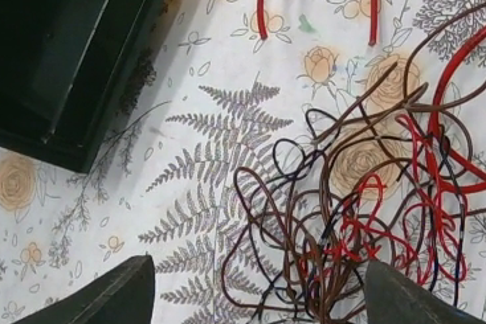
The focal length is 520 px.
Which way must you shift to be aligned with the flowered table cloth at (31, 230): left or right?
Easy: left.
Approach-axis distance from fingertips to the flowered table cloth, please. I need it in centimetres.
Something like 12.5 cm.
